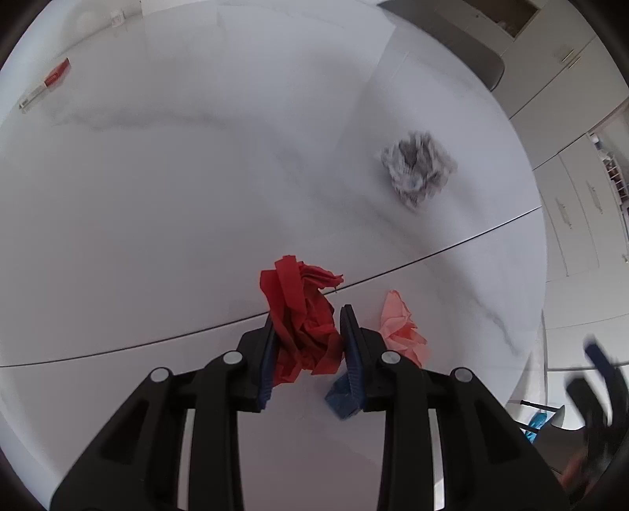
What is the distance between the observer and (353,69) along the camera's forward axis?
0.742ft

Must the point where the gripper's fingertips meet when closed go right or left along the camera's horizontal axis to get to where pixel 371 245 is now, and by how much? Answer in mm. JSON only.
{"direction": "right", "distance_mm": 41}

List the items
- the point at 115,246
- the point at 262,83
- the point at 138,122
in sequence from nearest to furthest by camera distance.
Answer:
the point at 115,246
the point at 138,122
the point at 262,83

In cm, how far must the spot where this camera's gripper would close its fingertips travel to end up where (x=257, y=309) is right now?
3.4

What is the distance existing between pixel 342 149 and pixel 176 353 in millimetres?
191

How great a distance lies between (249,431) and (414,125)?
1.017 ft

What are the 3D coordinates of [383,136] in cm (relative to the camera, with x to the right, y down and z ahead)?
(6.7, -11.2, 20.1)

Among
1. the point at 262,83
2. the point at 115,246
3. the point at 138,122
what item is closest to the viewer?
the point at 115,246

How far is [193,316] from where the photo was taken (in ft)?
0.422

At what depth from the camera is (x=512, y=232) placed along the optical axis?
0.221 metres

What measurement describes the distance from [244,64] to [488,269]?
0.330 meters

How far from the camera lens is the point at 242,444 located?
0.365 feet

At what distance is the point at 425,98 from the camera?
0.246m

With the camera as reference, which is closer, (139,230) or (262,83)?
(139,230)

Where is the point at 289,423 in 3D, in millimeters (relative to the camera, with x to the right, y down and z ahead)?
(-14, 103, 122)

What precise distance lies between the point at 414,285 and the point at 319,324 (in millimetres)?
102

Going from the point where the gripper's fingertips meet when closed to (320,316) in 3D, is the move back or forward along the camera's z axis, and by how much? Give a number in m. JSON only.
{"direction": "back", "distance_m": 0.035}

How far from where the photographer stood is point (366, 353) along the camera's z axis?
0.075m

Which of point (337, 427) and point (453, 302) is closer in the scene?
point (337, 427)

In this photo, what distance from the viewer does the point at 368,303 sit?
0.155 m

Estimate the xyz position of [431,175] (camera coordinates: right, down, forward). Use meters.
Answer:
(0.088, -0.060, 0.157)

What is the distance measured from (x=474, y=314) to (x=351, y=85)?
262 millimetres

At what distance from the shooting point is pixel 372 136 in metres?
0.197

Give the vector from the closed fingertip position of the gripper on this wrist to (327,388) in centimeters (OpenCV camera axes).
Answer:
(0.9, 4.7, 0.3)

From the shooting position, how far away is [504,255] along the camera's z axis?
0.205m

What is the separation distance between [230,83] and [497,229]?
31.8cm
